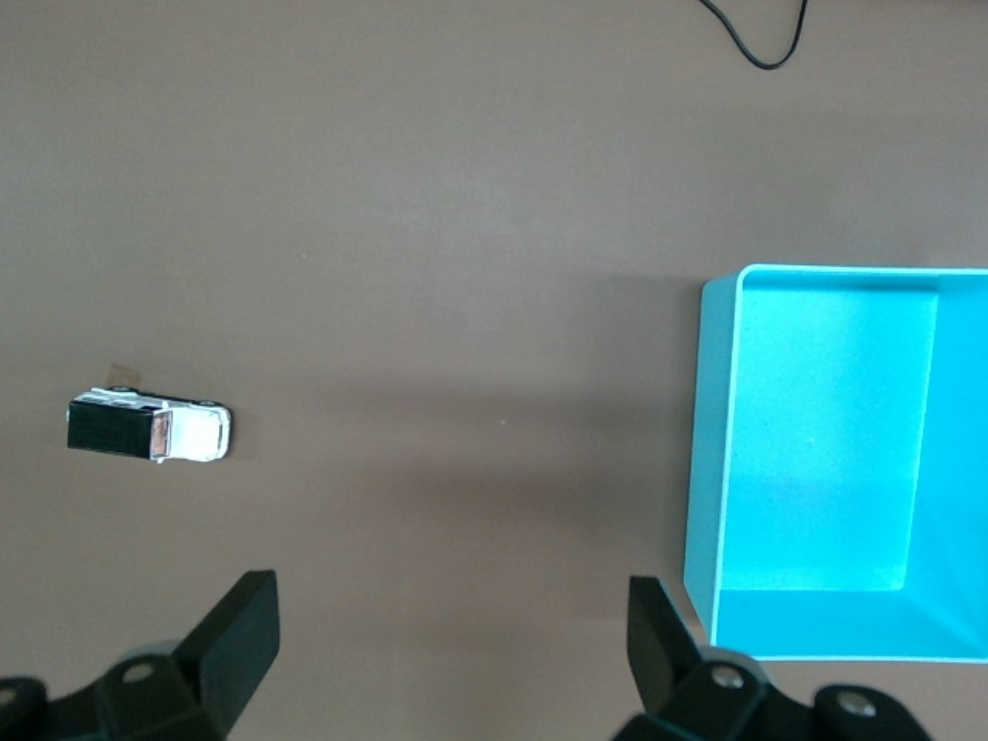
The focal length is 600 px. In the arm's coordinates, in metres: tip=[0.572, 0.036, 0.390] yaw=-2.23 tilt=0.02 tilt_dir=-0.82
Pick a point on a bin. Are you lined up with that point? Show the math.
Bin: pixel (698, 448)
Spot straight below the gripper: (481, 395)
Error right in the image ≈ 0.196 m
Error up in the image ≈ -0.048 m
Image right, in the arm's axes = (cos(yaw), sin(yaw)) = (cos(-2.23), sin(-2.23)) = (-0.612, -0.790)
Image up, in the arm's axes = (-sin(yaw), cos(yaw)) = (0.790, -0.612)
Move = error right × image right + error up × image up = 0.196 × (-0.612, -0.790) + (-0.048) × (0.790, -0.612) = (-0.158, -0.125) m
Target = tip + move = (0.572, 0.036) + (-0.158, -0.125) = (0.414, -0.089) m
Distance to move = √((-0.158)² + (-0.125)²) = 0.201 m
Lined up (within 0.02 m)? 0.201 ≥ 0.02, so no
